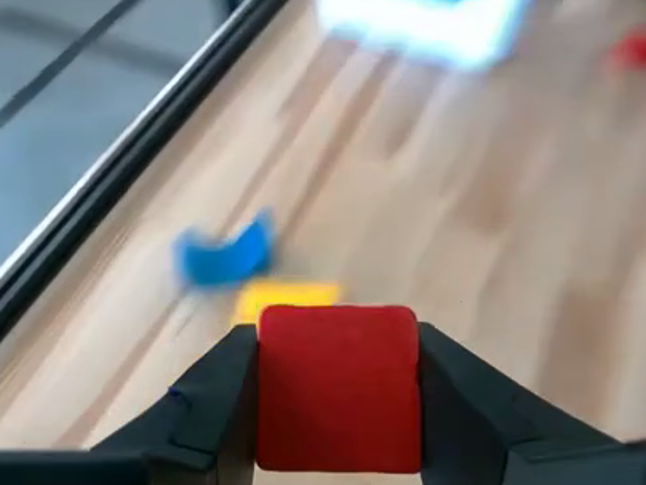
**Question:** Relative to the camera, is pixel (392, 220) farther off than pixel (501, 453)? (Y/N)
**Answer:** Y.

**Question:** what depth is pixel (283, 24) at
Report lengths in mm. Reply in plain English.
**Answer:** Roughly 534 millimeters from the viewpoint.

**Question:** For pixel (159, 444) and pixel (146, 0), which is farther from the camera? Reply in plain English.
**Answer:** My answer is pixel (146, 0).

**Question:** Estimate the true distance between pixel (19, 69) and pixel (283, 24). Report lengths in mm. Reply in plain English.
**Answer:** Roughly 1884 millimeters in a straight line.

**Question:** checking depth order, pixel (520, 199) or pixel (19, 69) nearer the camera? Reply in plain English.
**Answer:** The closer one is pixel (520, 199).

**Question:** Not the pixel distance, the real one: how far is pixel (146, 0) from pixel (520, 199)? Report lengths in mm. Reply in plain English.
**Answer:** Approximately 2277 millimeters.

